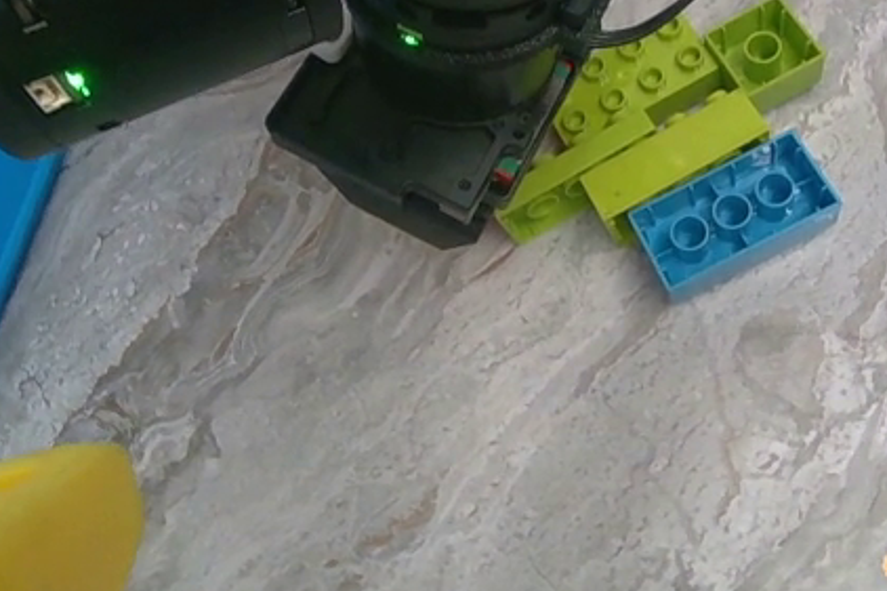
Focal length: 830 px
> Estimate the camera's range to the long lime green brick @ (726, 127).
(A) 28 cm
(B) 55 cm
(A) 28 cm
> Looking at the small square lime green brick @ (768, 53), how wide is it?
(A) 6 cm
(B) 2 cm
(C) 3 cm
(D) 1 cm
(C) 3 cm
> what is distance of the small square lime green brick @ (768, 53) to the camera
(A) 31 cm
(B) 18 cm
(A) 31 cm
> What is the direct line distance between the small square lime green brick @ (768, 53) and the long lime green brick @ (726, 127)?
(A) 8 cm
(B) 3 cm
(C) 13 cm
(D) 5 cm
(D) 5 cm
